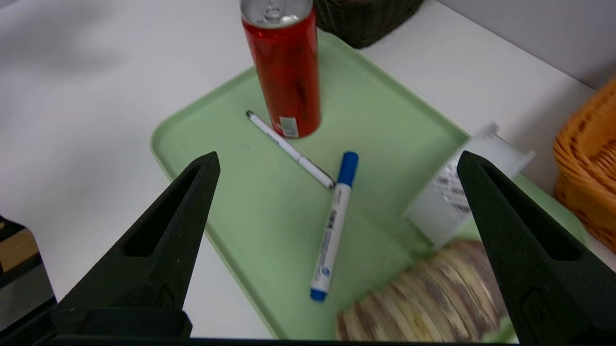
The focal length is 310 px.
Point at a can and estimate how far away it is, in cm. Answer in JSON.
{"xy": [279, 20], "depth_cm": 22.2}
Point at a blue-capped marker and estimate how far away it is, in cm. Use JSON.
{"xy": [321, 278], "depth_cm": 26.1}
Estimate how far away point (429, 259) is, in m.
0.250
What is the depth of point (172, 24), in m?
0.462
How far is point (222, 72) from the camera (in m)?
0.406
